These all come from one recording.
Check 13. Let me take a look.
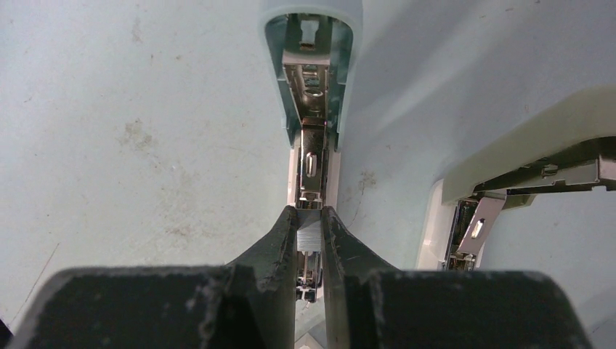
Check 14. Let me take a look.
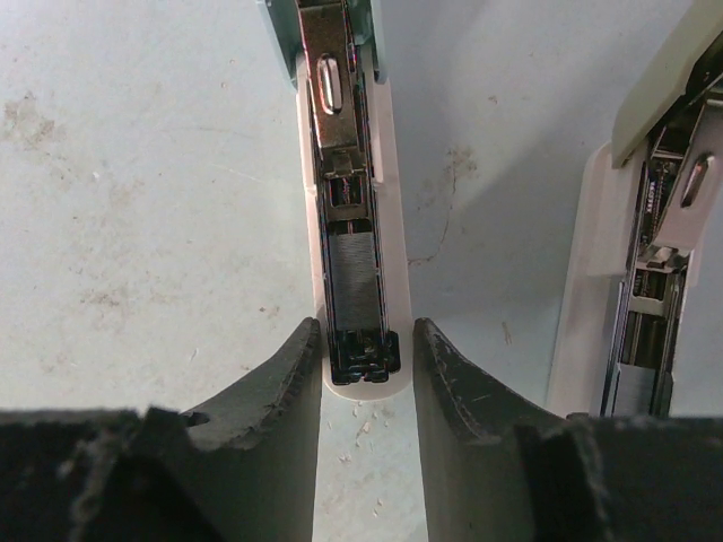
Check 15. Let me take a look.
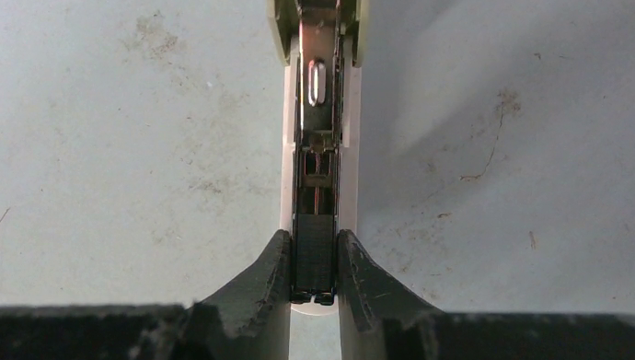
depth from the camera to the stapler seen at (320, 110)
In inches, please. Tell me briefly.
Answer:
Depth: 5.0 inches.
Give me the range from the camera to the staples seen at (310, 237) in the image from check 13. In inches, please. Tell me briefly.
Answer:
6.4 inches.
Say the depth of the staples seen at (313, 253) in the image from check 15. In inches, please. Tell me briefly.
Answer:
5.2 inches.
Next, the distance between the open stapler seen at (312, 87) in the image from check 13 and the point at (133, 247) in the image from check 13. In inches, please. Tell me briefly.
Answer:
Just about 7.0 inches.
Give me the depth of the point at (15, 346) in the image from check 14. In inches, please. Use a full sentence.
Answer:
The point at (15, 346) in the image from check 14 sits about 6.5 inches away.
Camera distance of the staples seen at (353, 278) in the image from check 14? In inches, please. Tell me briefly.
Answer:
It's 5.1 inches away.
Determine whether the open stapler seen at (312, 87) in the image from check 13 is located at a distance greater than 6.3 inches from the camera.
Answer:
No.
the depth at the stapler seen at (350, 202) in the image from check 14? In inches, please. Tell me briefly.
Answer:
It's roughly 5.1 inches from the lens.
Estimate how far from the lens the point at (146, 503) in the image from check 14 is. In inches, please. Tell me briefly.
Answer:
The depth is 1.5 inches.
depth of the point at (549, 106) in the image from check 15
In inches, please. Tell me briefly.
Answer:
Maybe 6.4 inches.
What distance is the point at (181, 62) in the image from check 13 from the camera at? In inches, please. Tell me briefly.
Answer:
Somewhere near 7.5 inches.
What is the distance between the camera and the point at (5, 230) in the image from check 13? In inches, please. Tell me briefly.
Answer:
Depth: 8.4 inches.
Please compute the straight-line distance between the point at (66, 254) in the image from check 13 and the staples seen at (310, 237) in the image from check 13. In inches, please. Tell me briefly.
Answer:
It's about 6.9 inches.
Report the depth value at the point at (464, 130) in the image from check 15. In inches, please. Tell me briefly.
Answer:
6.4 inches.
